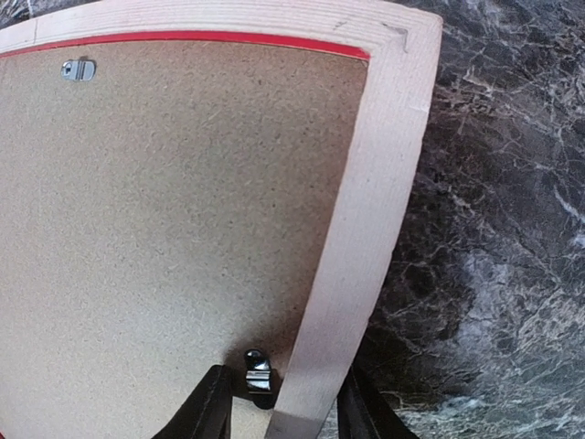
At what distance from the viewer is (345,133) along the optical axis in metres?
0.09

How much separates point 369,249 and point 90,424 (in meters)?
0.19

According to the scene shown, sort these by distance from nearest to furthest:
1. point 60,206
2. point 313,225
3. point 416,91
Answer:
1. point 416,91
2. point 313,225
3. point 60,206

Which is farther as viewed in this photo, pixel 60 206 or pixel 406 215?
pixel 60 206

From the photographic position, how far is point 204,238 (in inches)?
3.83

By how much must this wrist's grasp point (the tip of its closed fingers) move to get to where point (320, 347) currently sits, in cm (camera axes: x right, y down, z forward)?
(1.0, -1.6, -1.1)

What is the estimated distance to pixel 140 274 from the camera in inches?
4.13

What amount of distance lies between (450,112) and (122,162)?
109 mm

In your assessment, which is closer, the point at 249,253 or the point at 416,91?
the point at 416,91

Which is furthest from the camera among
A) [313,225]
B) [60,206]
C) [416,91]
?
[60,206]

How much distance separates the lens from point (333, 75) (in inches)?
3.25

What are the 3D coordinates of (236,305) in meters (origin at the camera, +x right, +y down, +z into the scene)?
(-0.016, 0.028, 0.098)

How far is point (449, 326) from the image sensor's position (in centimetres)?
8.6

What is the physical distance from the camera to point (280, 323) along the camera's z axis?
0.312 feet

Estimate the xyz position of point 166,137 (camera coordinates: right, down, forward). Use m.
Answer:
(-0.039, -0.027, 0.096)

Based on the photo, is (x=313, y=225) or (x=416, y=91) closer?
(x=416, y=91)

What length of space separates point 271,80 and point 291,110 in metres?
0.01

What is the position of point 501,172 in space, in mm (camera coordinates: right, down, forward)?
(64, -14, 76)

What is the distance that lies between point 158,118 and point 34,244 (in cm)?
9.8

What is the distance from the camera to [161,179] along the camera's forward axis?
3.85 inches

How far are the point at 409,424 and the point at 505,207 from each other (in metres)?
0.08

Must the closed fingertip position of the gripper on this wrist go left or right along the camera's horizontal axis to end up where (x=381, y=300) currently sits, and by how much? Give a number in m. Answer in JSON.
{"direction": "right", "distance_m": 0.029}

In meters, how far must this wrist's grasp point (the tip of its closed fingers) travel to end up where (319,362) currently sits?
0.02

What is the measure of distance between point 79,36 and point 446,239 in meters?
0.15

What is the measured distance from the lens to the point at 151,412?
116 millimetres

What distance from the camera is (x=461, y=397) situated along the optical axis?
3.41 inches

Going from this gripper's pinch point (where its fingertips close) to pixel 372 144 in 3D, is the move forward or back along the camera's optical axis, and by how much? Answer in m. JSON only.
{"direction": "back", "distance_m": 0.020}
